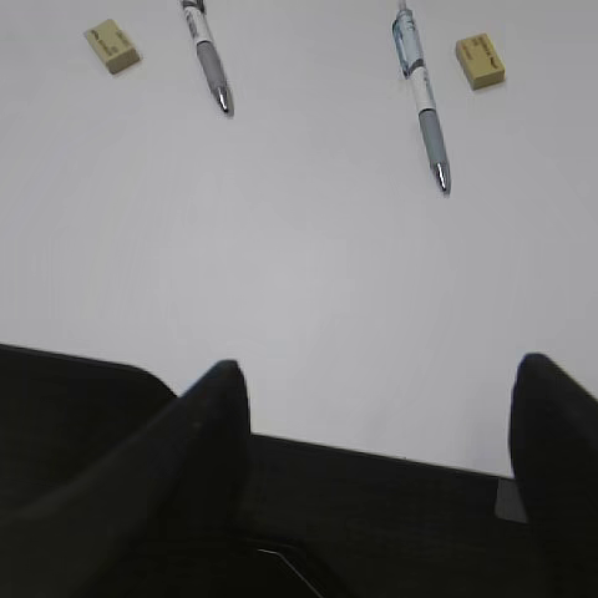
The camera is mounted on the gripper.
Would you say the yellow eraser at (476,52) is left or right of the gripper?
right

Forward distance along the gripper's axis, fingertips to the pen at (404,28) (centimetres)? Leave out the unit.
32.9

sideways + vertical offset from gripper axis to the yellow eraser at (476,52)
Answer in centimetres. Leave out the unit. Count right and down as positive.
6.5, -4.1

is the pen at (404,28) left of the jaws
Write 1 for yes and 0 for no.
0

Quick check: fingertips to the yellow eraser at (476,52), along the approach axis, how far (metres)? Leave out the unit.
0.307

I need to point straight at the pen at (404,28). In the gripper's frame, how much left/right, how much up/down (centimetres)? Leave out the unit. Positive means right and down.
2.1, -5.5

